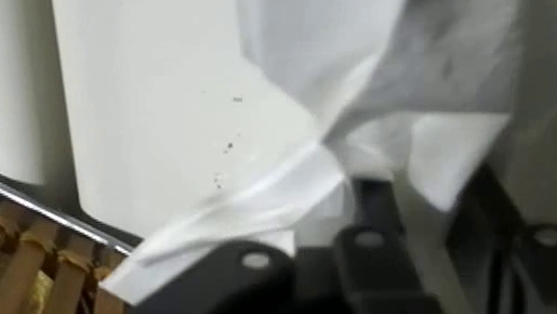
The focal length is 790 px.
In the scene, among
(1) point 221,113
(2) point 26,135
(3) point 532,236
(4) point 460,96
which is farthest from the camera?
(2) point 26,135

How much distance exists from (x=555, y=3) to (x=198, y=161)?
0.12 m

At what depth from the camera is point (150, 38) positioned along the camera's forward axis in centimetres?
21.6

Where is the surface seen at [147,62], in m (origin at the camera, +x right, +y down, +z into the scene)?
(-0.037, -0.027, 0.221)

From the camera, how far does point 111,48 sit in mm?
223

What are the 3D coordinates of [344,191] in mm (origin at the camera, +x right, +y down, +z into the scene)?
(13, 7, 157)

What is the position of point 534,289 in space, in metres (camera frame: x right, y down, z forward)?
(0.038, 0.020, 0.119)

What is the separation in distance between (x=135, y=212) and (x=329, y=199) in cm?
11.1

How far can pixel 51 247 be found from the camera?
0.810ft

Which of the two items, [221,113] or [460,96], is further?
[221,113]

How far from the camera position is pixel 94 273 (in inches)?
9.74

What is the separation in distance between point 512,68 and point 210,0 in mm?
84

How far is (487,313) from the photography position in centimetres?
14.8

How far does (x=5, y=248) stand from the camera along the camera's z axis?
243 millimetres

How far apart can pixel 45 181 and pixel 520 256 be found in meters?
0.18

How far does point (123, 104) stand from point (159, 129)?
1.3 centimetres

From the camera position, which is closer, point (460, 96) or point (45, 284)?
point (460, 96)

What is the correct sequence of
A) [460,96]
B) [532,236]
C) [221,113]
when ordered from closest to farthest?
[532,236] → [460,96] → [221,113]

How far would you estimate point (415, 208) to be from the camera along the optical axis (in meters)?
0.15

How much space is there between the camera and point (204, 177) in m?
0.24

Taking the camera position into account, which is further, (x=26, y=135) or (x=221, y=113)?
(x=26, y=135)

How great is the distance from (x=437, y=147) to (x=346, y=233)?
0.03 m

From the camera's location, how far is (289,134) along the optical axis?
0.711 ft
